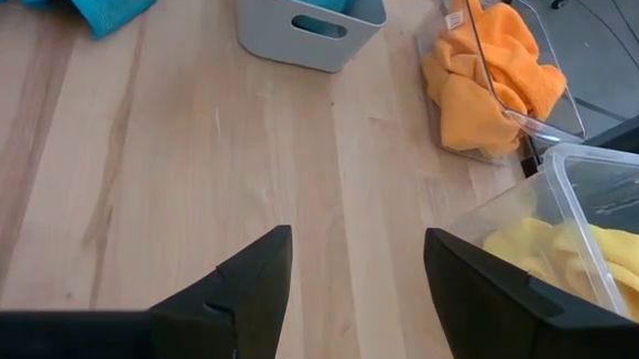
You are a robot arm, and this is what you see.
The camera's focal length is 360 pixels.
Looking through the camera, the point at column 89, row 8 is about 27.7 centimeters away.
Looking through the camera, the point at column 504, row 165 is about 46.9 centimeters away.
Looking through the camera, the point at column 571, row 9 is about 335.0 centimeters away.
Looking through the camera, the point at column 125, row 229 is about 24.5 centimeters away.
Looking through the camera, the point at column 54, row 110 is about 25.8 centimeters away.
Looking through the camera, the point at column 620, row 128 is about 189.9 centimeters away.
